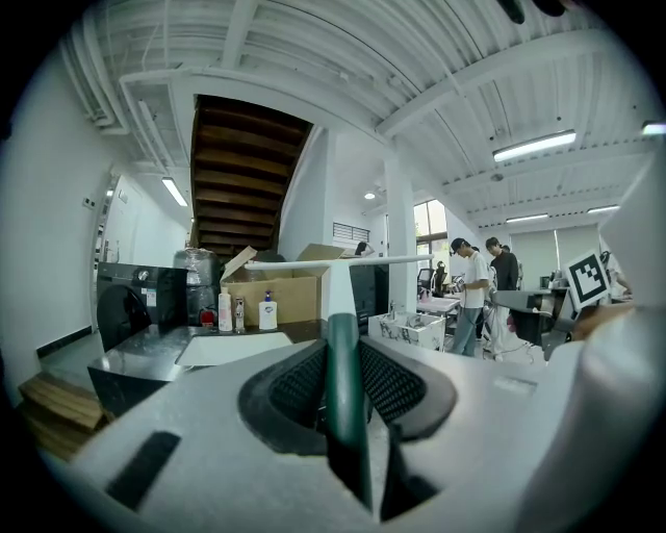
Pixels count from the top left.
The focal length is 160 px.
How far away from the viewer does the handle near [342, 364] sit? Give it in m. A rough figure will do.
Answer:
I'd say 0.09m.
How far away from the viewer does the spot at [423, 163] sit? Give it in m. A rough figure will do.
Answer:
I'd say 2.05m.
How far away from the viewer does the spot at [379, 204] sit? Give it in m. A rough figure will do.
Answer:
I'd say 7.40m.
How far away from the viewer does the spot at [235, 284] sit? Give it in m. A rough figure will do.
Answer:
I'd say 0.73m.
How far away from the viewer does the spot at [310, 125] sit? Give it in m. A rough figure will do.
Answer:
I'd say 1.38m.
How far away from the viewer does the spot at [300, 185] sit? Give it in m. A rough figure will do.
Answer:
I'd say 1.95m.
